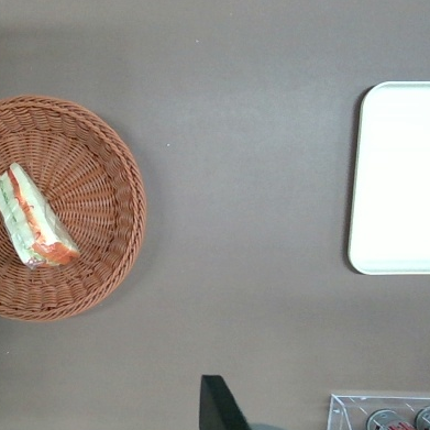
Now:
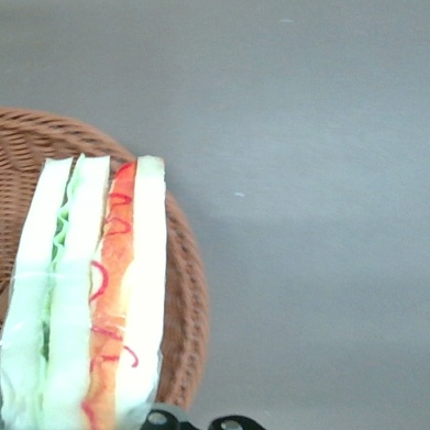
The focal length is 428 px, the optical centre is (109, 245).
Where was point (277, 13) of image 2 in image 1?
[192, 36]
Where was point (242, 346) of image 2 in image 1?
[168, 233]
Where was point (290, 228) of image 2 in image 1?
[197, 165]
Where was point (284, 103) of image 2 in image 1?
[194, 91]
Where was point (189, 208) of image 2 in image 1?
[139, 153]
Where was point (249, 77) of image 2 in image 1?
[174, 75]
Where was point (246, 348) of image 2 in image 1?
[171, 234]
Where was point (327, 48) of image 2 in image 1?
[220, 59]
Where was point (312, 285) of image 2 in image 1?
[209, 198]
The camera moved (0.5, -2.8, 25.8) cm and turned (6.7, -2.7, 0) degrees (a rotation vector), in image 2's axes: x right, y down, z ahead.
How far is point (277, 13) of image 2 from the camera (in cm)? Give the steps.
In image 1: (192, 36)
Lens distortion: small
Corrected for the turn = (192, 36) rotated by (-6.7, 2.7, 0) degrees = (209, 93)
Disparity in y = 93 - 13 = 80 px
Pixels from centre = 93 - 245 = -152 px
Depth = (focal length * move down - pixels from centre * move ahead) / disparity = (428 * (-2.8) - (-152) * 25.8) / 80 = (-1198.4 - (-3921.6)) / 80 = 2723.2 / 80 = 34.0 cm
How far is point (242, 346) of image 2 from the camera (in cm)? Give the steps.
In image 1: (168, 233)
Lens distortion: small
Corrected for the turn = (168, 233) rotated by (-6.7, 2.7, 0) degrees = (189, 283)
Disparity in y = 283 - 346 = -63 px
Pixels from centre = 283 - 245 = 38 px
Depth = (focal length * move down - pixels from centre * move ahead) / disparity = (428 * (-2.8) - 38 * 25.8) / (-63) = (-1198.4 - 980.4) / (-63) = -2178.8 / (-63) = 34.6 cm
